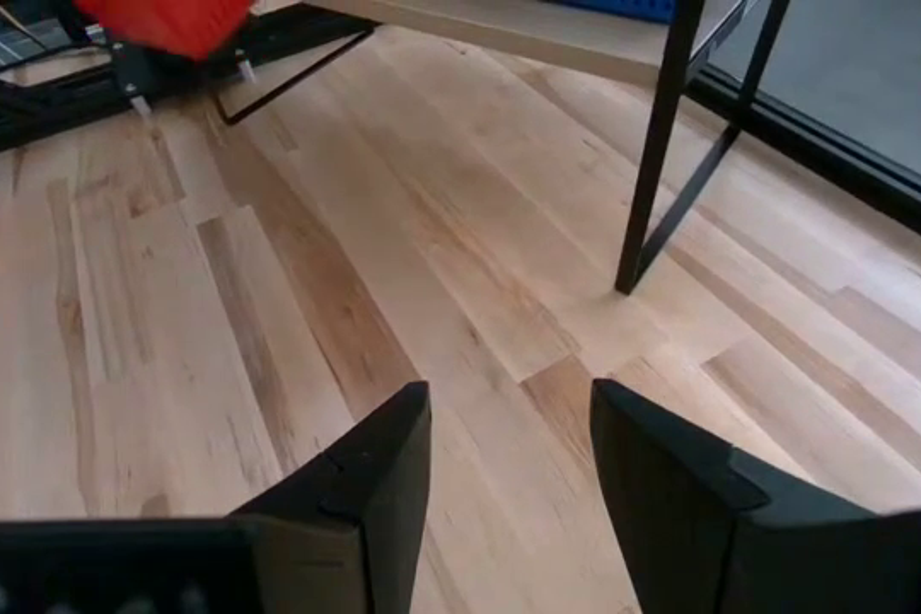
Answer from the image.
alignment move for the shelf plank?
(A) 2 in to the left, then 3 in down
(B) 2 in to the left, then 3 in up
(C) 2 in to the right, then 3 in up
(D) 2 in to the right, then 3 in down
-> (C)
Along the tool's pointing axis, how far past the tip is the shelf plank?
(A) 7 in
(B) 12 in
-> (A)
